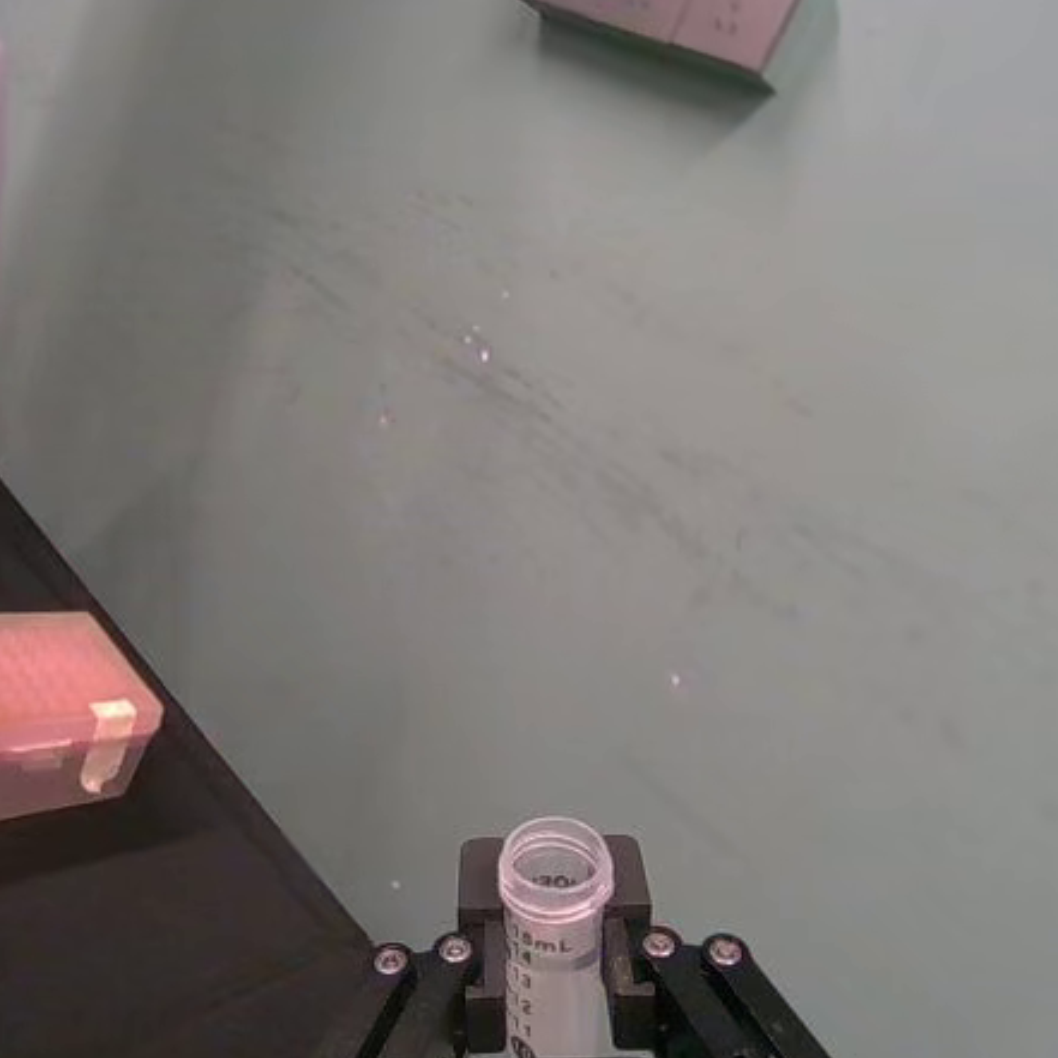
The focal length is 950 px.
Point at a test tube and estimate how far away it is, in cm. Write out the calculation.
Location: (555, 864)
Edges: (507, 939), (600, 939)
Apparent size = 600 - 507 = 93 px
Physical size ≈ 1.4 cm
Distance from the camera = focal length · physical size / apparent size = 950 · 1.4 / 93 = 14.3 cm
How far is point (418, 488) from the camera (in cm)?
90.1
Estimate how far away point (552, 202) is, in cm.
82.3
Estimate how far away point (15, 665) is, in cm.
42.5
